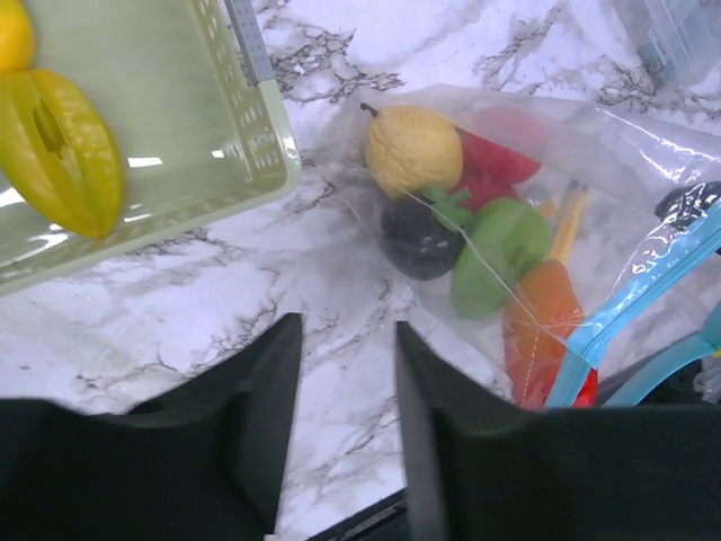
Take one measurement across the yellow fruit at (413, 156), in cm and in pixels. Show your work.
Real size ≈ 7.3 cm
Opposite edges: (410, 106), (416, 191)
Size in the image = sqrt((416 - 410)^2 + (191 - 106)^2) = 85 px
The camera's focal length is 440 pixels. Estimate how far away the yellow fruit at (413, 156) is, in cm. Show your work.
Distance from the camera = focal length * real size / size in the image = 440 * 7.3 / 85 = 37.8 cm
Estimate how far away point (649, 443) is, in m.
0.032
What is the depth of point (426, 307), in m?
0.400
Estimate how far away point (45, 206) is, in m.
0.247
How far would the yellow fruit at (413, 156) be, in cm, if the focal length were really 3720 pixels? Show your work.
Distance from the camera = focal length * real size / size in the image = 3720 * 7.3 / 85 = 319.5 cm
